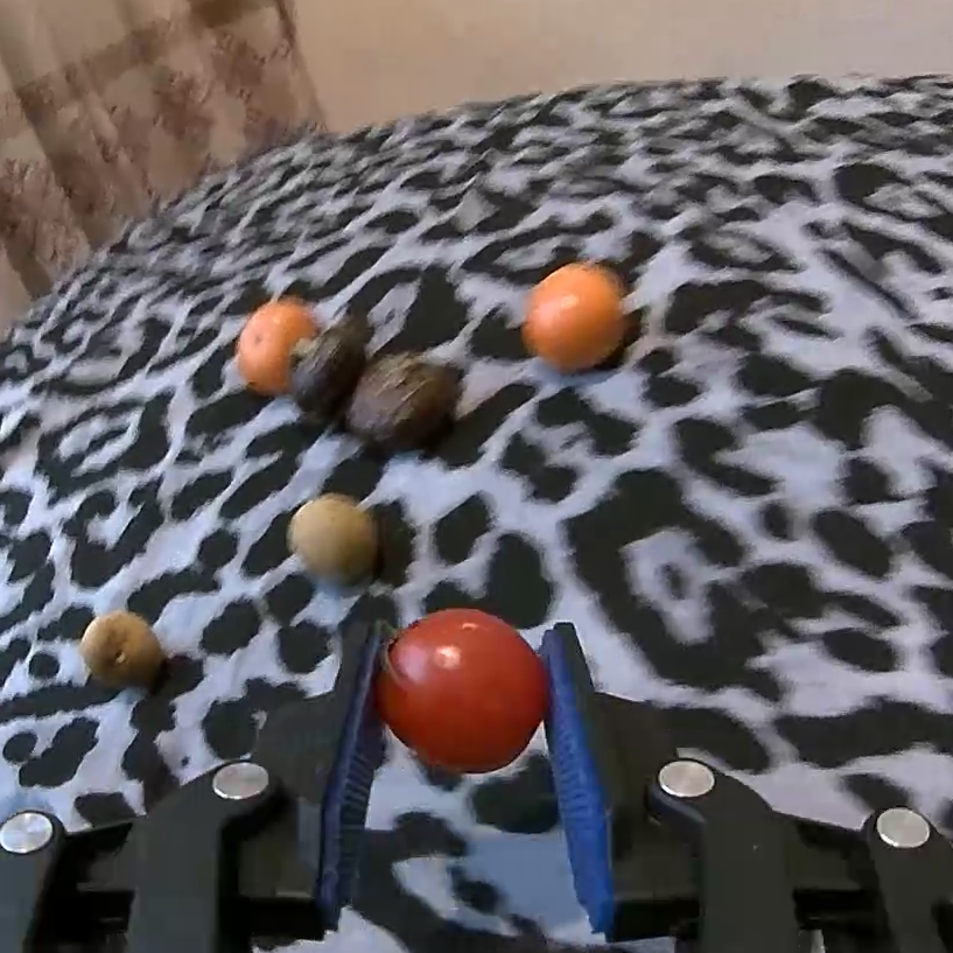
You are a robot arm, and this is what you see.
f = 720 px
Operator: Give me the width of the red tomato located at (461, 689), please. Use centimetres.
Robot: 2.8 centimetres
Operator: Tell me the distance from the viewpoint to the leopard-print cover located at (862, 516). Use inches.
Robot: Roughly 7.4 inches.
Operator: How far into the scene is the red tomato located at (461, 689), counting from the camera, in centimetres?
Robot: 11.1 centimetres from the camera.
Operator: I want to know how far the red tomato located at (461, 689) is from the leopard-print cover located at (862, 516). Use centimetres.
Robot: I get 14.4 centimetres.
